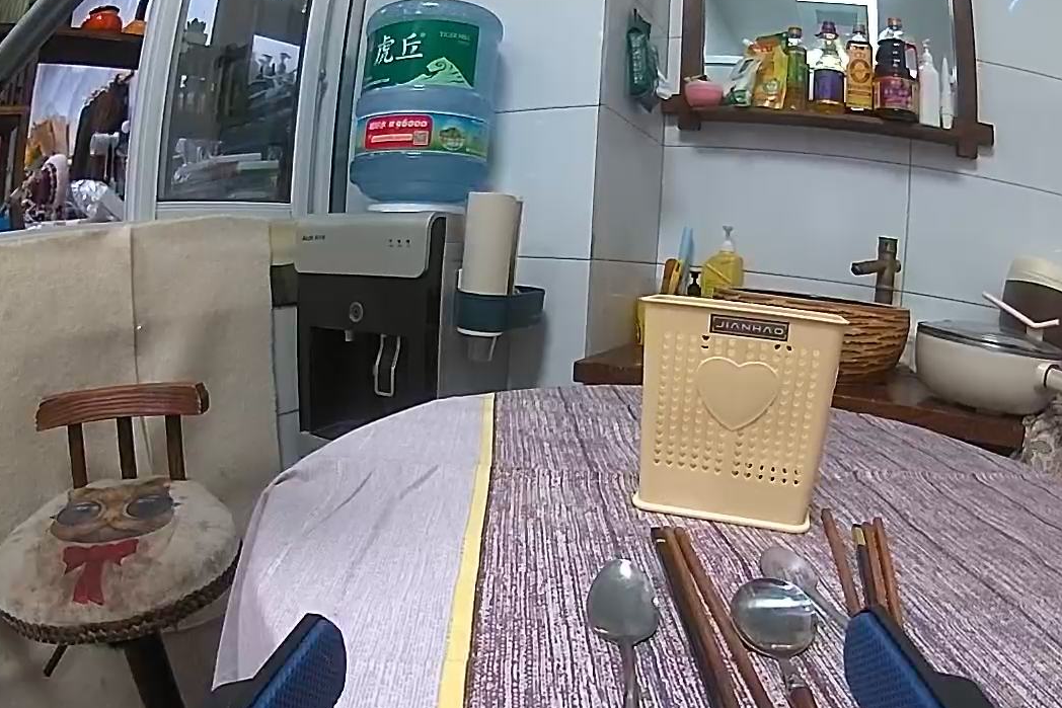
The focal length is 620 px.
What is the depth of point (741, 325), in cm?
40.0
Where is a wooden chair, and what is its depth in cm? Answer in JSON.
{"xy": [118, 529], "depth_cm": 53.1}
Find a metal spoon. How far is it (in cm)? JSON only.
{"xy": [627, 671], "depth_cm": 26.9}
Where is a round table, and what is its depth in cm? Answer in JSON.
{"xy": [1048, 569], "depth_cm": 36.5}
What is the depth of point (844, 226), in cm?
127.3
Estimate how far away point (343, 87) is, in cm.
104.7
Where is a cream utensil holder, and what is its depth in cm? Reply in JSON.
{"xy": [739, 417], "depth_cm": 41.8}
